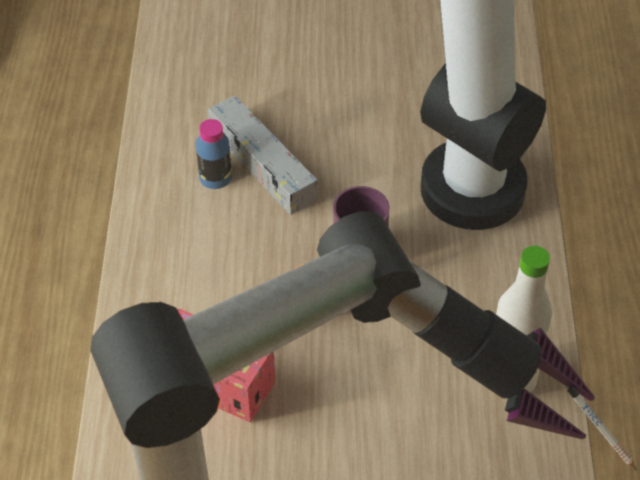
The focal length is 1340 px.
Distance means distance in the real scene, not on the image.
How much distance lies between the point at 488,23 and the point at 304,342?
444 millimetres

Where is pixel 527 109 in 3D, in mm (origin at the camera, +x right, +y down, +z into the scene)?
(248, -156, 1602)

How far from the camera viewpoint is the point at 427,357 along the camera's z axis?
160.5 centimetres

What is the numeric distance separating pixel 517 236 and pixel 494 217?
42 mm

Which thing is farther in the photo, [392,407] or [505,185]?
[505,185]

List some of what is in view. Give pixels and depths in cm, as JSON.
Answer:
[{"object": "box", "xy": [265, 156], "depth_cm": 175.3}, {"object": "bottle", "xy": [213, 155], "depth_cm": 172.1}]

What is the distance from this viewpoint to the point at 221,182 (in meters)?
1.765

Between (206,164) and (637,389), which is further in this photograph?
(637,389)

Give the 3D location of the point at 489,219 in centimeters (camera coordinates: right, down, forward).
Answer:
(21.6, -2.6, 170.9)

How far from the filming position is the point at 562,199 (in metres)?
2.927

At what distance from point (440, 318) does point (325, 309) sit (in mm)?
155

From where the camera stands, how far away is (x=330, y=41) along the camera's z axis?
6.397 feet

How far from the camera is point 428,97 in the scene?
1.633 m

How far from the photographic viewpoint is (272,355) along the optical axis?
5.025 ft

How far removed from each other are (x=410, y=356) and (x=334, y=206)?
0.205 metres

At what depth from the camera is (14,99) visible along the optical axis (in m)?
3.122

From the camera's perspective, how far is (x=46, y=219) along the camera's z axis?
113.96 inches

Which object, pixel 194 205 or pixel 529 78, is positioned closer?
pixel 194 205
